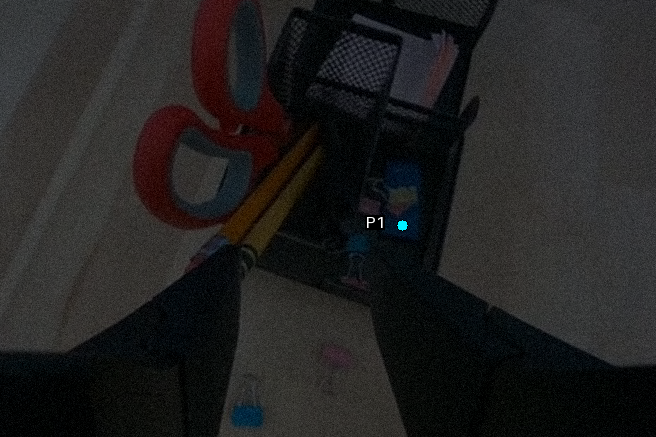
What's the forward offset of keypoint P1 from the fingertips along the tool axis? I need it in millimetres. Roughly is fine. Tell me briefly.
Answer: Estimated 152 mm.
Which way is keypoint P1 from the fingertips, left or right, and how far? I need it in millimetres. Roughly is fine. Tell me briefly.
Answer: 73 mm right, roughly.
